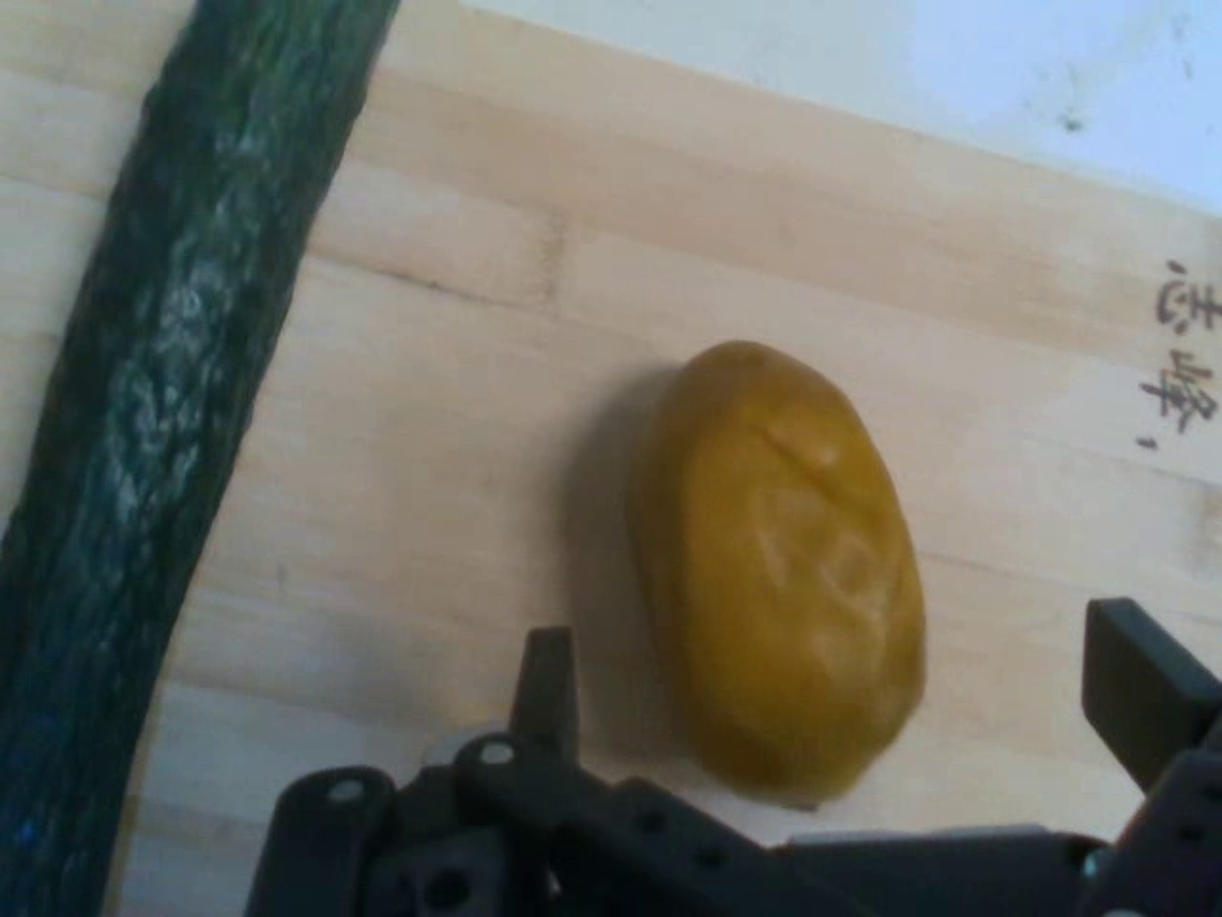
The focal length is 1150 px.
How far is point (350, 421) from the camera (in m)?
0.25
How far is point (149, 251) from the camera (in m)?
0.21
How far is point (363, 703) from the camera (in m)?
0.24
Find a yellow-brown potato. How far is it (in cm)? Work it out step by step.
Position in the image: (783, 562)
Endpoints: (719, 344), (836, 795)
Size in pixels = sqrt((836 - 719)^2 + (795 - 344)^2) = 466 px
True size ≈ 8.5 cm
Depth = focal length * true size / size in pixels = 1150 * 8.5 / 466 = 21.0 cm
